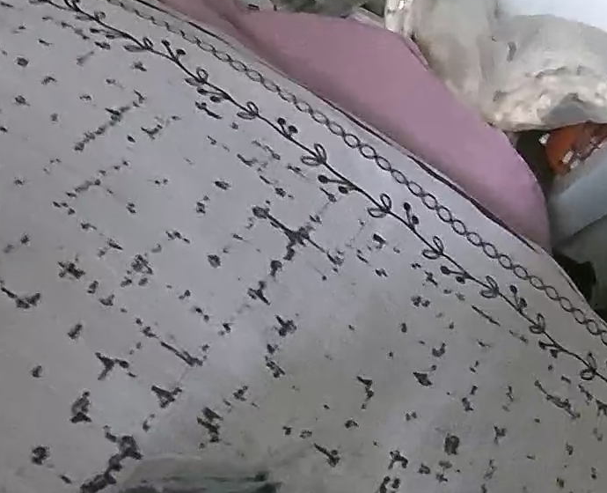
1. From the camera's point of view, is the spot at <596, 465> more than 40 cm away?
No.
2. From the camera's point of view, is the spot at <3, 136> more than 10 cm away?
Yes.
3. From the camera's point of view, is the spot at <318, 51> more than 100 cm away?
No.
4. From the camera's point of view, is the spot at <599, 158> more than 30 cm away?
Yes.
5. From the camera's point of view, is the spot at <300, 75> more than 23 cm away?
Yes.
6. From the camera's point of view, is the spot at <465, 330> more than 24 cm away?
Yes.
